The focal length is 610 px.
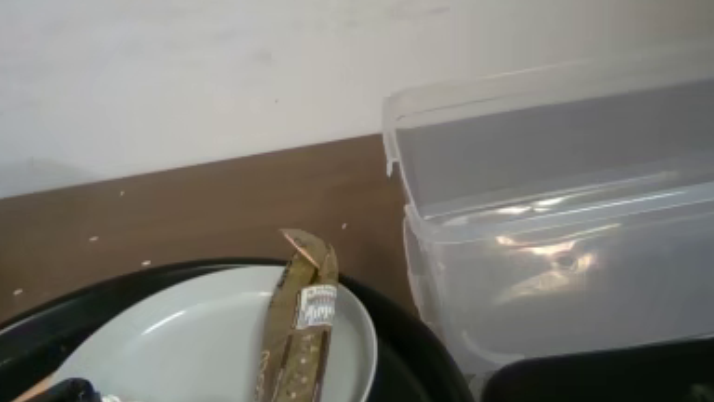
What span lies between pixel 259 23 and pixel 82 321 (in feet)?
1.02

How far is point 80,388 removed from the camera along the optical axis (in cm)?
9.3

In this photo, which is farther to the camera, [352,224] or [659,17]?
[659,17]

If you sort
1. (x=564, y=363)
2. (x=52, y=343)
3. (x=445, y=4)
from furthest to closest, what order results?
(x=445, y=4)
(x=52, y=343)
(x=564, y=363)

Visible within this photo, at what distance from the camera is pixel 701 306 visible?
289 millimetres

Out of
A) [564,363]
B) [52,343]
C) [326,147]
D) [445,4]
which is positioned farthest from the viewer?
[326,147]

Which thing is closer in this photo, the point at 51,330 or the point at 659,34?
the point at 51,330

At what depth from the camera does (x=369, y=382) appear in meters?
0.30

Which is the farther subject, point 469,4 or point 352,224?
point 469,4

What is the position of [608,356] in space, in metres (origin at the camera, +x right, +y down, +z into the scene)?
(0.113, 0.070, 0.267)

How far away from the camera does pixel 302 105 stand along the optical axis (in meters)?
0.62

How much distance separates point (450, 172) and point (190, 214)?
0.805 ft

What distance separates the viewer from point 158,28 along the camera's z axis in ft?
1.89

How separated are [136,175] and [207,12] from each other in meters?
0.19

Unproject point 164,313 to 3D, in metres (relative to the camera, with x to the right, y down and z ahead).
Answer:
(-0.124, 0.073, 0.398)

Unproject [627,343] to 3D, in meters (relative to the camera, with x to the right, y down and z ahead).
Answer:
(0.139, 0.073, 0.303)

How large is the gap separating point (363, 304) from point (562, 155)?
193 mm

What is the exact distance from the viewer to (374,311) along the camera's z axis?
1.170ft

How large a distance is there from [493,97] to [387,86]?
210mm

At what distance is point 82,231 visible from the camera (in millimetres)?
557

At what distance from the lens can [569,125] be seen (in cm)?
43.1

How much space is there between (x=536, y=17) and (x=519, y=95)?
0.682ft

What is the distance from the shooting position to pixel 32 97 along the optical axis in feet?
1.99
